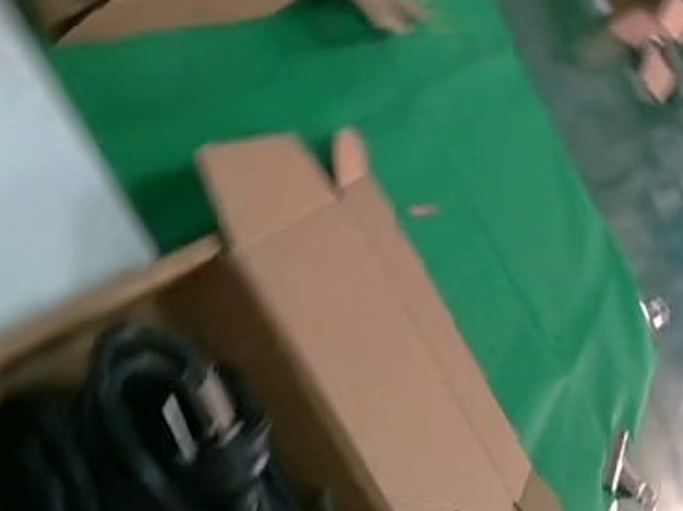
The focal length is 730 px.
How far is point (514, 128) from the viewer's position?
2.289ft

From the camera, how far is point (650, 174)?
3.661 meters

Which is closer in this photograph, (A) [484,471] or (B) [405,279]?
(A) [484,471]

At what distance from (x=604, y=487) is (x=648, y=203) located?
3231 mm

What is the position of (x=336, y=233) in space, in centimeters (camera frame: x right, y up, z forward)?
(-0.2, 1.3, 42.4)

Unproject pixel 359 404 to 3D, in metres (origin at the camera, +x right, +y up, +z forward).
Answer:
(0.008, -0.065, 0.316)

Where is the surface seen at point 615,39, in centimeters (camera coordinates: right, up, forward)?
(155.5, 122.6, 395.6)

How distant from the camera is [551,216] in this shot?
0.687 m

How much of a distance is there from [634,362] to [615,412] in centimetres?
8.7

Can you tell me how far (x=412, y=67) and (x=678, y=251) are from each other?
11.359ft

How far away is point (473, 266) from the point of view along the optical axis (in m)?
0.546

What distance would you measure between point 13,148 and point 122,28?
9.6 cm

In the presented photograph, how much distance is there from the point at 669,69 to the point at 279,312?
4.717 metres

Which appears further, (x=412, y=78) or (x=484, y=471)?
(x=412, y=78)

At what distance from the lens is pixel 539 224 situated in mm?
664

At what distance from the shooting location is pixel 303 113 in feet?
1.506

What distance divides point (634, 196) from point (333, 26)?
317.6cm

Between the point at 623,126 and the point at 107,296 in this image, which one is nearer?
the point at 107,296

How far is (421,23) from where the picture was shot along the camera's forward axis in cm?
62.9

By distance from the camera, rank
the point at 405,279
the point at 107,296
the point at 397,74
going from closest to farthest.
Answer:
1. the point at 107,296
2. the point at 405,279
3. the point at 397,74

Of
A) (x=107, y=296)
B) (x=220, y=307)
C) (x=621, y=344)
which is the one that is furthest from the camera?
(x=621, y=344)

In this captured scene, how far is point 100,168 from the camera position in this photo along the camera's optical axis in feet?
1.044

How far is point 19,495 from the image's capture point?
0.740ft
